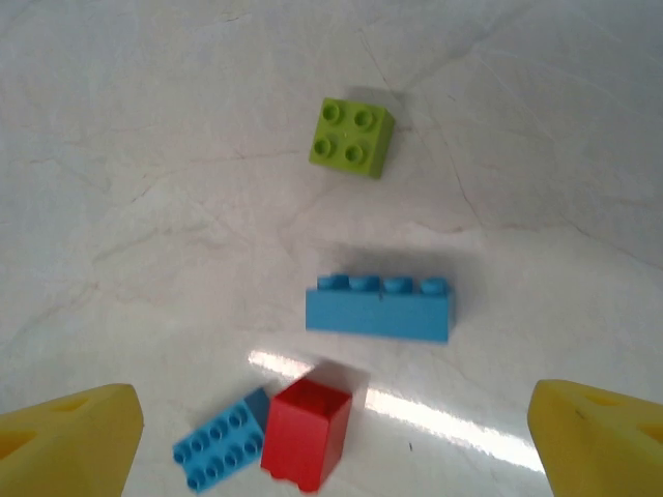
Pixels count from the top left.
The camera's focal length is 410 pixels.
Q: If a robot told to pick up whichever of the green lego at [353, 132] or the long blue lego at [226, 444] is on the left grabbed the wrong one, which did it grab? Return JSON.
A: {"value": "the green lego"}
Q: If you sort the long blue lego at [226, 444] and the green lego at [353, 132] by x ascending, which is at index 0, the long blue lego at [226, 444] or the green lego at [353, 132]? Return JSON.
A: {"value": "the long blue lego"}
